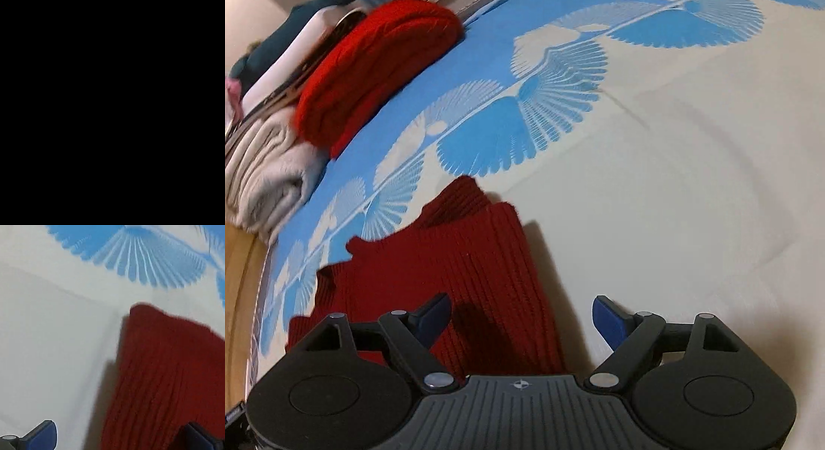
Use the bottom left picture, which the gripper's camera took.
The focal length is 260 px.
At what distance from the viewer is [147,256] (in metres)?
0.34

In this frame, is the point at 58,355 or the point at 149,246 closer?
the point at 58,355

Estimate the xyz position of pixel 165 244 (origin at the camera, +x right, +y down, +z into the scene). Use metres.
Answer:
(0.083, -0.149, 0.379)

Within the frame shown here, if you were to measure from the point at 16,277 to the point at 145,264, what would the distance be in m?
0.17

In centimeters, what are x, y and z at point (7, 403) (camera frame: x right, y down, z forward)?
(-7.7, 4.6, 17.0)

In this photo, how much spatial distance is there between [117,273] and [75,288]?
6.3 cm

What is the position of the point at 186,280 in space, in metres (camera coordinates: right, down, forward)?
(0.103, -0.082, 0.344)

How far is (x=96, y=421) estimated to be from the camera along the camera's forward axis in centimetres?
18.9

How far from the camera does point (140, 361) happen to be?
0.19 meters

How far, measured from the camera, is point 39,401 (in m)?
0.18

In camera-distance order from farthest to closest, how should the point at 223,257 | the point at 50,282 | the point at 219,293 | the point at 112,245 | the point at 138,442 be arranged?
the point at 223,257
the point at 219,293
the point at 112,245
the point at 50,282
the point at 138,442

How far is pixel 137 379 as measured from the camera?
0.588ft

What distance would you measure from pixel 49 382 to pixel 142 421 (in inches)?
3.11

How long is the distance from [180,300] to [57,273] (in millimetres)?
155

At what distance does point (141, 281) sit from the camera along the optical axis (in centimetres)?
30.1

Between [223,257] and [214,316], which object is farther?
[223,257]

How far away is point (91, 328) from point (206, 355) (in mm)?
108

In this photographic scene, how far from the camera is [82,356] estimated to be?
0.21 metres

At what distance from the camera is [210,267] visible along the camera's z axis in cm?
40.2

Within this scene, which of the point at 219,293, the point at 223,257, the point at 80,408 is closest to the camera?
the point at 80,408

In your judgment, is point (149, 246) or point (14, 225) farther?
point (149, 246)

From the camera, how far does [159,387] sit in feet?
0.59

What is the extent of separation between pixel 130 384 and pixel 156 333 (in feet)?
0.19
